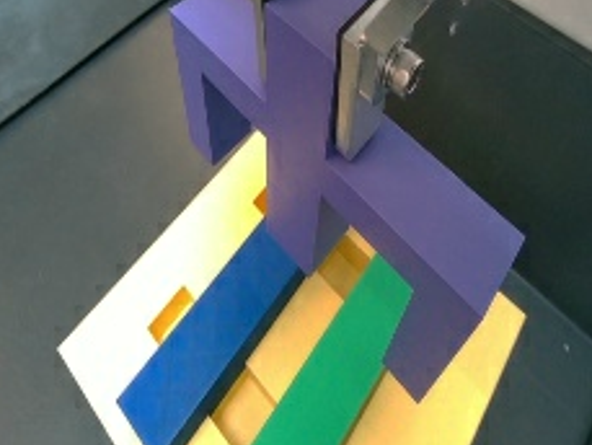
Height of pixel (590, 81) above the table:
0.133 m
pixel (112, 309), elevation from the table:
0.054 m
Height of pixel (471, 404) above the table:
0.053 m
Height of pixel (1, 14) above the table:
0.052 m
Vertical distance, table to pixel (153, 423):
0.080 m
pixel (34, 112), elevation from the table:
0.000 m
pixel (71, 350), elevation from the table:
0.054 m
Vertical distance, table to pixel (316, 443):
0.080 m
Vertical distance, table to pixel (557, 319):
0.000 m
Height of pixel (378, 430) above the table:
0.054 m
